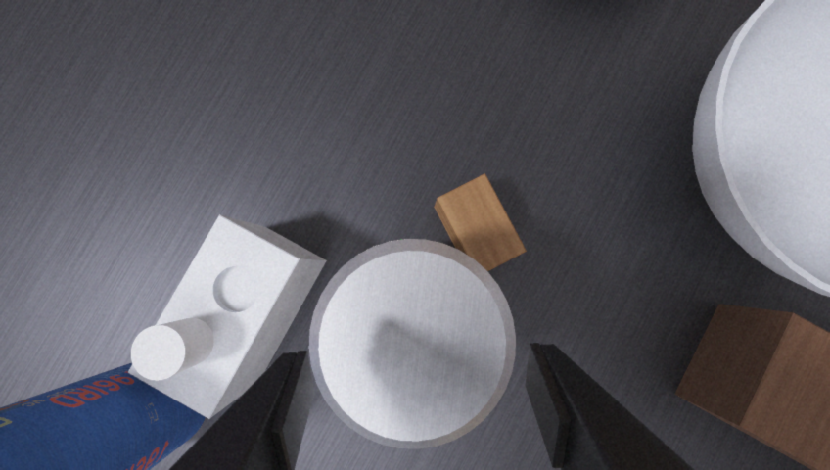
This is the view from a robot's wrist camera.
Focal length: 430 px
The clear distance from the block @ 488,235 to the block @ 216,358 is 0.072 m.
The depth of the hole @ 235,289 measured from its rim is 0.005 m.
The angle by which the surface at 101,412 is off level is 90 degrees.
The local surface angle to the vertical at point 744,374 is 0 degrees.
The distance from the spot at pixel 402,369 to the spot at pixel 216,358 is 0.105 m.
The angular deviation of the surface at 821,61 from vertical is 47 degrees.
